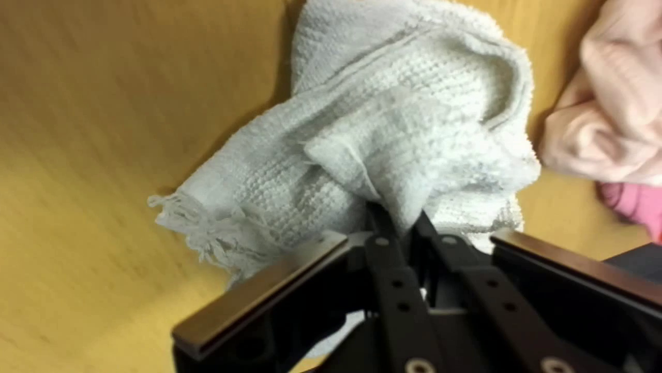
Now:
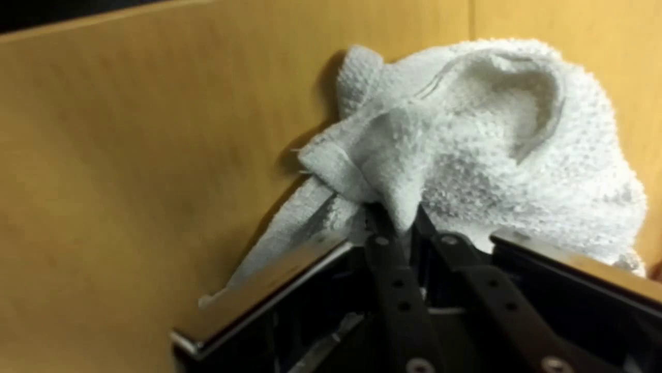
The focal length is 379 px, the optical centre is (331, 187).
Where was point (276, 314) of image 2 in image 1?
on the gripper
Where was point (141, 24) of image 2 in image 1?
out of view
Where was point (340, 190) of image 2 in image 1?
moved
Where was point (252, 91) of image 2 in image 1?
out of view
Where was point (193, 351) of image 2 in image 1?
on the gripper
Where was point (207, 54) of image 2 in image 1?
out of view
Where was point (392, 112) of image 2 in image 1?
moved
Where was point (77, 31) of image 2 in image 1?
out of view
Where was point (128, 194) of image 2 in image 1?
out of view
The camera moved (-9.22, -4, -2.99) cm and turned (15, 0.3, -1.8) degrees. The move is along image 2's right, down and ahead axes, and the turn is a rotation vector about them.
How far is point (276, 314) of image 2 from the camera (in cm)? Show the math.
Match in image 1: it moves with the camera, so can't triangulate
Depth ≈ 9.6 cm
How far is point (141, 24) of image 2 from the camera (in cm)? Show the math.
Match in image 1: out of view, so can't triangulate
Depth ≈ 12.7 cm
